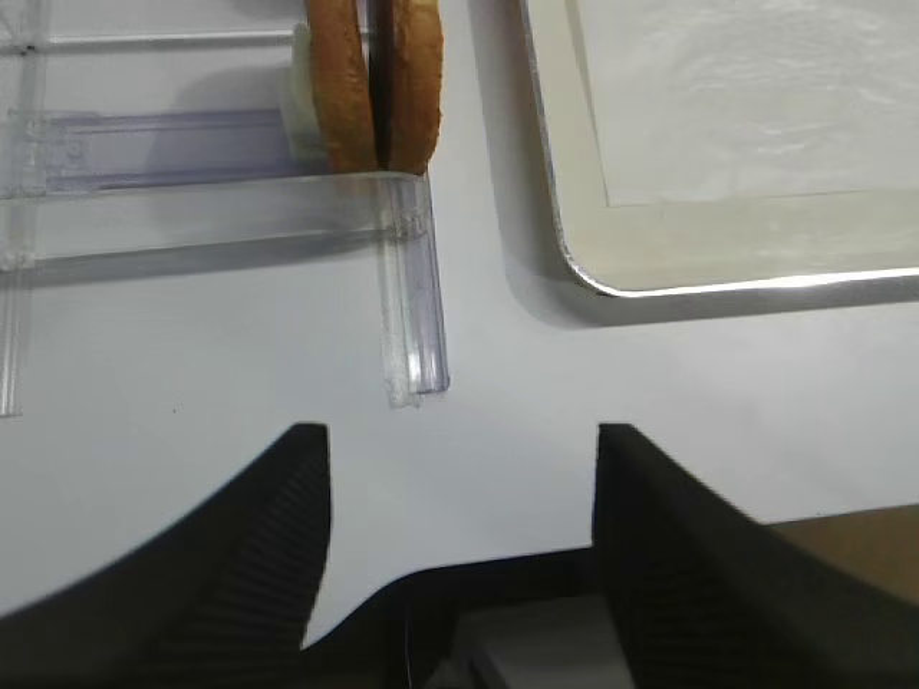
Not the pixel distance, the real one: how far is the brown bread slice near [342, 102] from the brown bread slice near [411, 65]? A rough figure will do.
Close to 27 mm.
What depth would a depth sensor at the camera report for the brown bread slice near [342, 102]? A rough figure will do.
About 241 mm from the camera.
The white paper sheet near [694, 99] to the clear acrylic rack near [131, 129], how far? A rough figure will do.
Looks like 271 mm.
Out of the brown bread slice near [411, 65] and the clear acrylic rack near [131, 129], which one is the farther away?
The clear acrylic rack, by depth.
